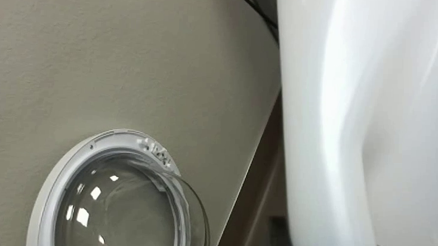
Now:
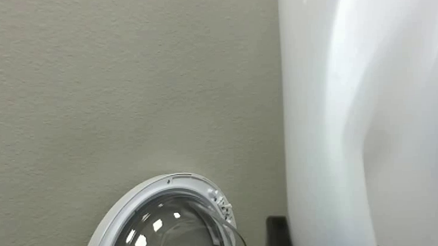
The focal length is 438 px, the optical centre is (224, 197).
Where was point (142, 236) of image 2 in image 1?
[82, 209]
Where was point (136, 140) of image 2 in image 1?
[42, 112]
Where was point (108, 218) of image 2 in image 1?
[40, 204]
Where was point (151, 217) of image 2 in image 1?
[86, 187]
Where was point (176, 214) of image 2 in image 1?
[114, 177]
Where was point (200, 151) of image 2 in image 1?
[117, 102]
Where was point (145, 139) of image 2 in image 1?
[52, 107]
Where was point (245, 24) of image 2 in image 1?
out of view
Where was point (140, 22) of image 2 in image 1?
out of view
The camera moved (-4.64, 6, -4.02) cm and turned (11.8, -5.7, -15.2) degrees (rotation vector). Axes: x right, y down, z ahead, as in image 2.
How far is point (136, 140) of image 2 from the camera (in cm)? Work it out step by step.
In image 1: (42, 112)
Lens distortion: small
Corrected for the turn = (42, 112) rotated by (-11.8, 5.7, 15.2) degrees = (110, 167)
Parallax in y = 167 − 140 = 27 px
Pixels from centre = 167 − 197 = -30 px
Depth = (focal length × move down − pixels from centre × move ahead) ÷ parallax = (438 × 6 − (-30) × (-4.02)) ÷ 27 = (2628 − 120.6) ÷ 27 = 2507.4 ÷ 27 = 92.9 cm
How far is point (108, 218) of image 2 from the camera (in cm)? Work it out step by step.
In image 1: (40, 204)
Lens distortion: small
Corrected for the turn = (40, 204) rotated by (-11.8, 5.7, 15.2) degrees = (80, 250)
Parallax in y = 250 − 218 = 32 px
Pixels from centre = 250 − 197 = 53 px
Depth = (focal length × move down − pixels from centre × move ahead) ÷ parallax = (438 × 6 − 53 × (-4.02)) ÷ 32 = (2628 − (-213.06)) ÷ 32 = 2841.06 ÷ 32 = 88.8 cm
